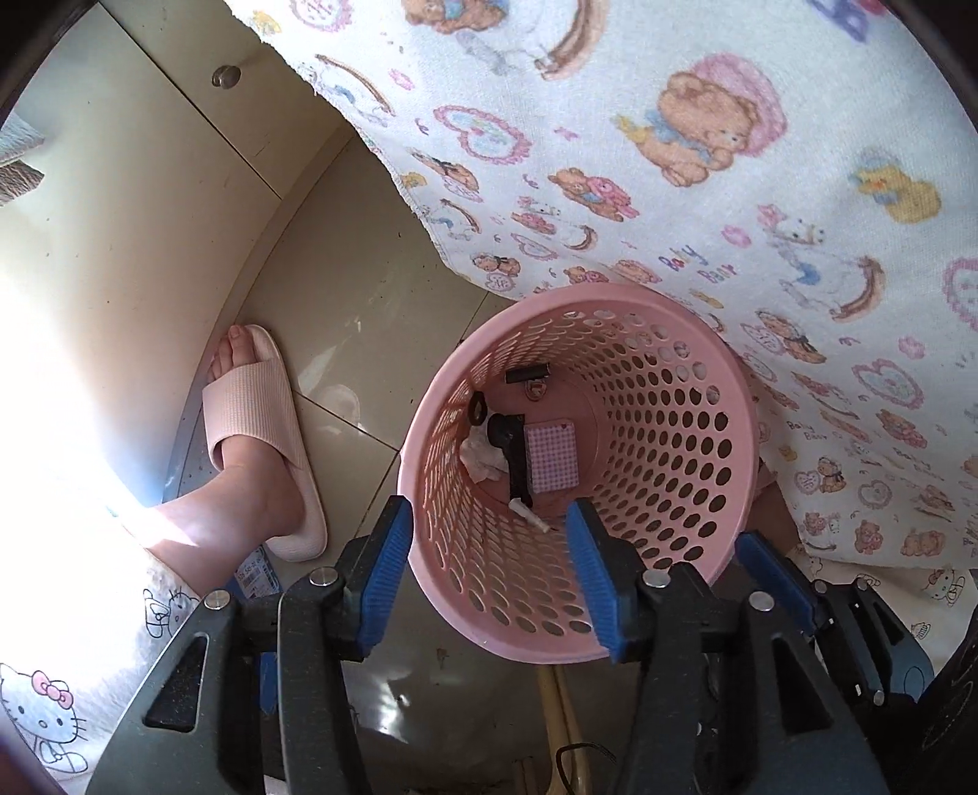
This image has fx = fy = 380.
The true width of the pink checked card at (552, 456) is 2.2in.
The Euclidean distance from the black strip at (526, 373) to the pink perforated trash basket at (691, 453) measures 7.4in.
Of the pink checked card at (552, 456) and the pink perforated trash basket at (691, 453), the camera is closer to the pink perforated trash basket.
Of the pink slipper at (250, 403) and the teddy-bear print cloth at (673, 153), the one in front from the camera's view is the teddy-bear print cloth.
